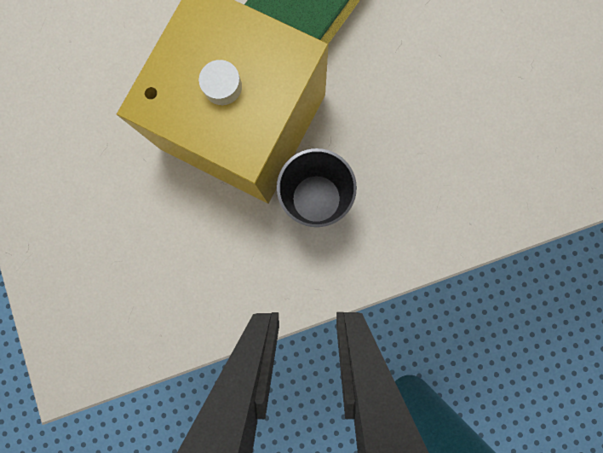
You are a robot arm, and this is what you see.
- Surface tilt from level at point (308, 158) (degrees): 80 degrees
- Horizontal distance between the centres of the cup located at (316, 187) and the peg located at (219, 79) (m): 0.08 meters
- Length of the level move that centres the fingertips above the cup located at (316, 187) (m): 0.07 meters
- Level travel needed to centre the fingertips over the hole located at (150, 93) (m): 0.16 meters
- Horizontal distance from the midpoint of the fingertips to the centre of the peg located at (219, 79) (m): 0.14 meters
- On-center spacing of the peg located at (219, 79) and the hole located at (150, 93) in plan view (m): 0.04 meters
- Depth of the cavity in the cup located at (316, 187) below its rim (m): 0.04 meters
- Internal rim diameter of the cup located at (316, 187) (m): 0.05 meters
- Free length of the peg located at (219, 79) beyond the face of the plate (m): 0.01 meters
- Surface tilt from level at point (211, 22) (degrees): 0 degrees
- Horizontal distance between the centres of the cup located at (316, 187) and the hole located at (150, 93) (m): 0.11 meters
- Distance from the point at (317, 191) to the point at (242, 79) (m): 0.10 meters
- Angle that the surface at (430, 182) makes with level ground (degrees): 0 degrees
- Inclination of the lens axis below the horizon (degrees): 83 degrees
